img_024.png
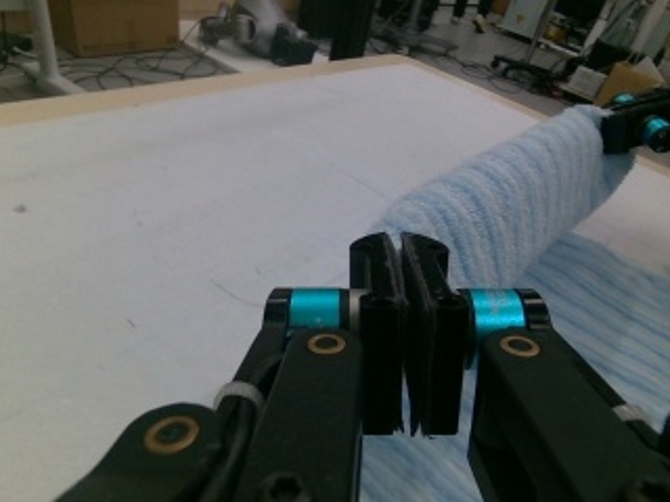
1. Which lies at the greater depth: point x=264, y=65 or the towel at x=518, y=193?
point x=264, y=65
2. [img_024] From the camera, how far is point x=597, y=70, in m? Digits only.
3.09
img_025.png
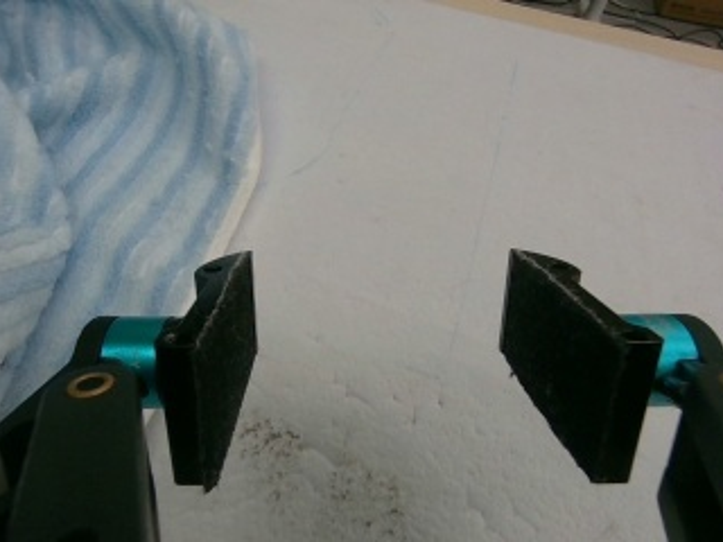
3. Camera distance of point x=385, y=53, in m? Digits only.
0.27
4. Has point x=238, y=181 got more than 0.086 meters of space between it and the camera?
Yep.
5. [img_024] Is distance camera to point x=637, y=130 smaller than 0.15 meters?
Nope.
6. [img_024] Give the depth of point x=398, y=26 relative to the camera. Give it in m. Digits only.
3.38
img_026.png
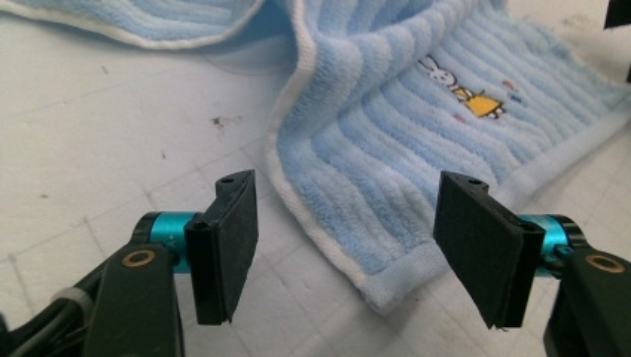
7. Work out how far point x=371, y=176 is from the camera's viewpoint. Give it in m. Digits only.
0.14
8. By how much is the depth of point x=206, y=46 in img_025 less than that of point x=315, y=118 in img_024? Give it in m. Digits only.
0.20
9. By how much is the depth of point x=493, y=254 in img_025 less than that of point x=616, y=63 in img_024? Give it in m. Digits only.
2.56
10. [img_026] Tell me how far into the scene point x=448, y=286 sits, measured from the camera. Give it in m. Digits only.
0.12
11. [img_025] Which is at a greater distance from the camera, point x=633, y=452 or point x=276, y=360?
point x=276, y=360
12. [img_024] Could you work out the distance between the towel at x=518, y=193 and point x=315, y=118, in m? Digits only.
0.25
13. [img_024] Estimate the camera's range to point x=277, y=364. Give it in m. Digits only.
0.07
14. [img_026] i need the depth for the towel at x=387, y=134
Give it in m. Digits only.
0.16
